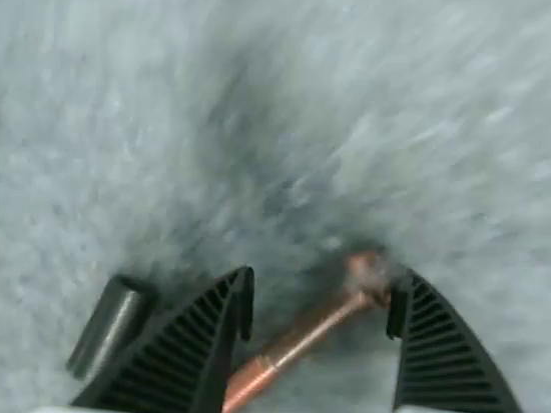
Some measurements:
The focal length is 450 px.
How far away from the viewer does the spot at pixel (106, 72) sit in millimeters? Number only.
192
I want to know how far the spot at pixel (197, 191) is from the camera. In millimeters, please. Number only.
163
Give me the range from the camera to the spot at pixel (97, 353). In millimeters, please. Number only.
149
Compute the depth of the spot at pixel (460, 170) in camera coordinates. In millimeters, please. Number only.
131
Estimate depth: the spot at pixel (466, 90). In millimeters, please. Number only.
135
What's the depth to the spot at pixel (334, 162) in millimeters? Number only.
146
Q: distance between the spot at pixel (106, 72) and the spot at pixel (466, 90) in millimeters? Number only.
143
